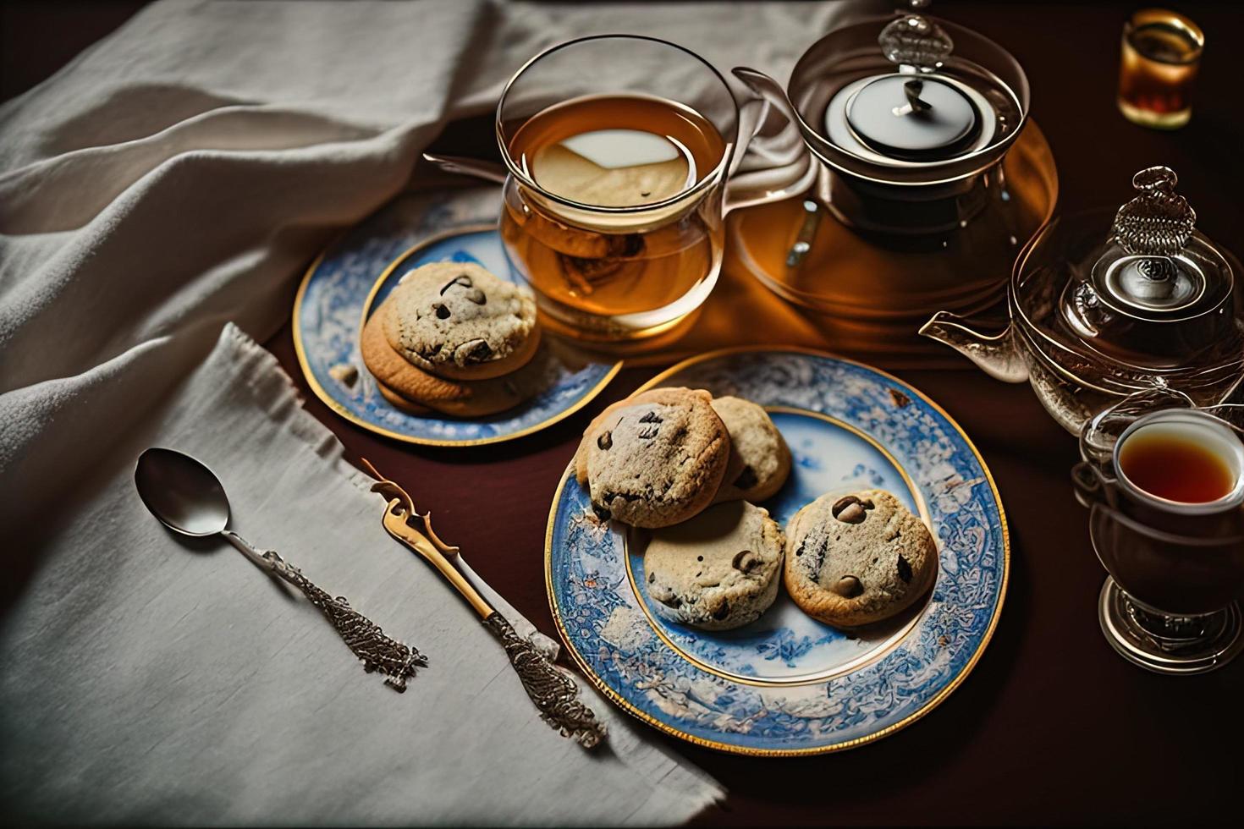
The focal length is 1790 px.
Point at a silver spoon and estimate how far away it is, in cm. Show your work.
Pixel: (209, 516)
Edges: (140, 458), (413, 675)
Size in the image = √((413 - 140)² + (675 - 458)²) = 349 px
True size ≈ 13.9 cm
Distance from the camera = focal length × true size / size in the image = 1790 × 13.9 / 349 = 71.3 cm
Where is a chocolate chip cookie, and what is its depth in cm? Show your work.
Pixel: (443, 389)
Edges: (363, 362), (535, 394)
Size in the image = √((535 - 363)² + (394 - 362)²) = 175 px
True size ≈ 7.2 cm
Distance from the camera = focal length × true size / size in the image = 1790 × 7.2 / 175 = 73.6 cm
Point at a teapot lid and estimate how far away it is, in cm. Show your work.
Pixel: (1158, 256)
Edges: (1141, 171), (1172, 320)
Size in the image = √((1172 - 1141)² + (320 - 171)²) = 152 px
True size ≈ 5.9 cm
Distance from the camera = focal length × true size / size in the image = 1790 × 5.9 / 152 = 69.5 cm
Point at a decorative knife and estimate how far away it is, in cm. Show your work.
Pixel: (515, 646)
Edges: (363, 460), (597, 743)
Size in the image = √((597 - 363)² + (743 - 460)²) = 367 px
True size ≈ 13.7 cm
Distance from the camera = focal length × true size / size in the image = 1790 × 13.7 / 367 = 66.8 cm
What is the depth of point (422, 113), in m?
0.812
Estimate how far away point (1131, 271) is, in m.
0.693
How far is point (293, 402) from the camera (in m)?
0.745
